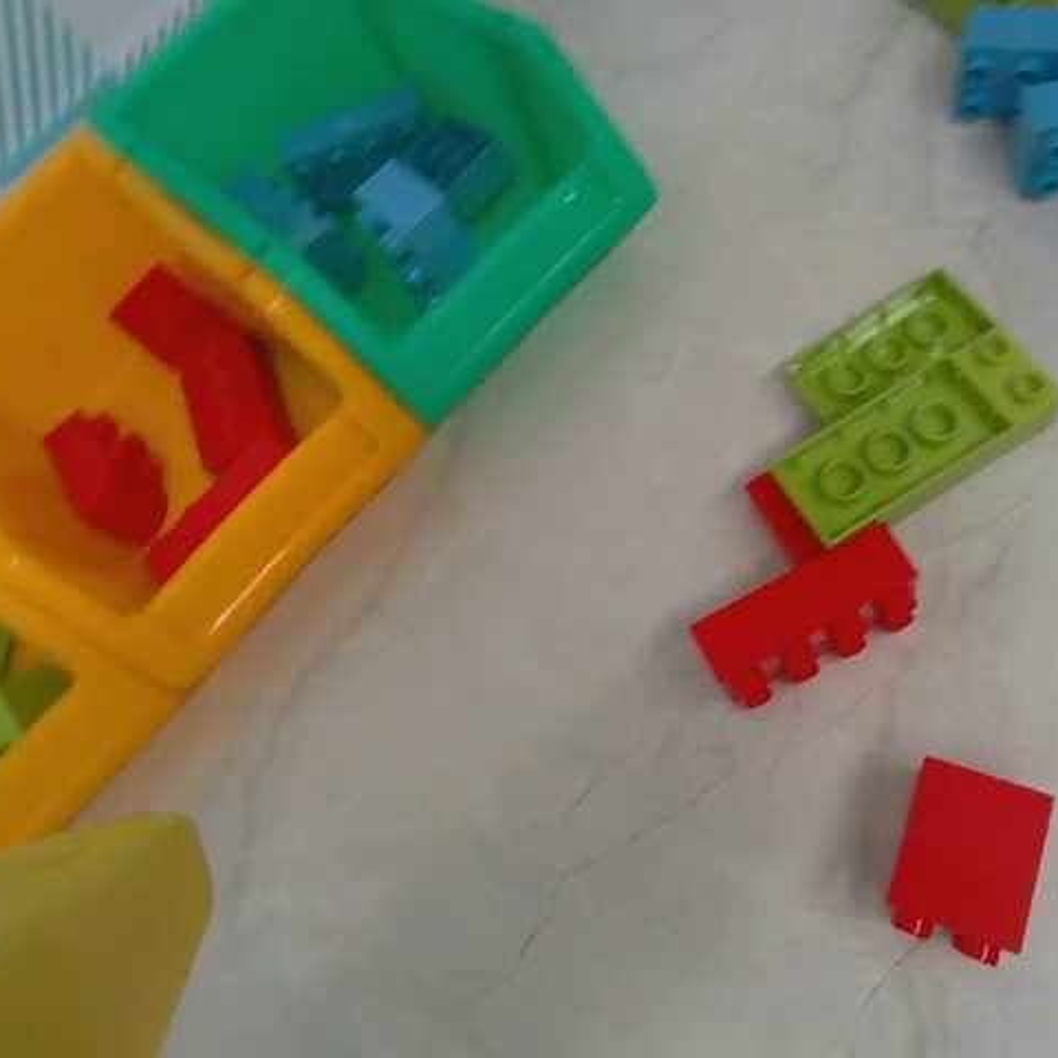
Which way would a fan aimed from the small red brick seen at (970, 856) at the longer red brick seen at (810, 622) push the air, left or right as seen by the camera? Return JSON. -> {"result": "left"}
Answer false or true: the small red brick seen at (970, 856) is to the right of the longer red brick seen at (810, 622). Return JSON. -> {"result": "true"}
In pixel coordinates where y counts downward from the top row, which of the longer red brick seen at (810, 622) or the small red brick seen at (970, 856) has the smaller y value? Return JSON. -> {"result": "the longer red brick"}
